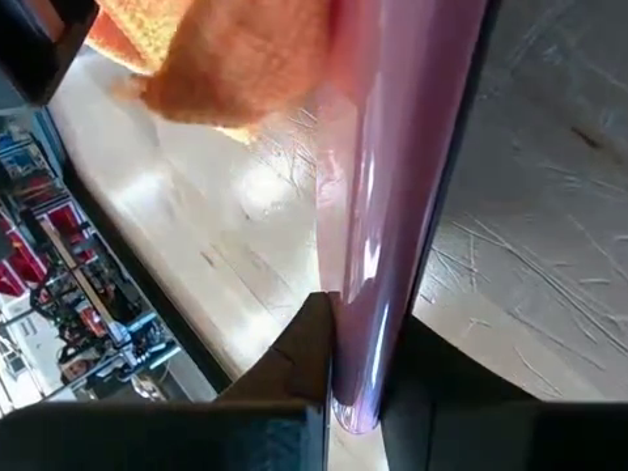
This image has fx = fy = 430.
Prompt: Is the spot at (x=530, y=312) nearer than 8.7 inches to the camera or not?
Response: yep

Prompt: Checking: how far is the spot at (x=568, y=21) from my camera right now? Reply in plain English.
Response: The distance from the camera to the spot at (x=568, y=21) is 2.4 inches.

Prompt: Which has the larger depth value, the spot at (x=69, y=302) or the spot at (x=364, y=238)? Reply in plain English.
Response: Of the two, the spot at (x=69, y=302) and the spot at (x=364, y=238), the farther is the spot at (x=69, y=302).

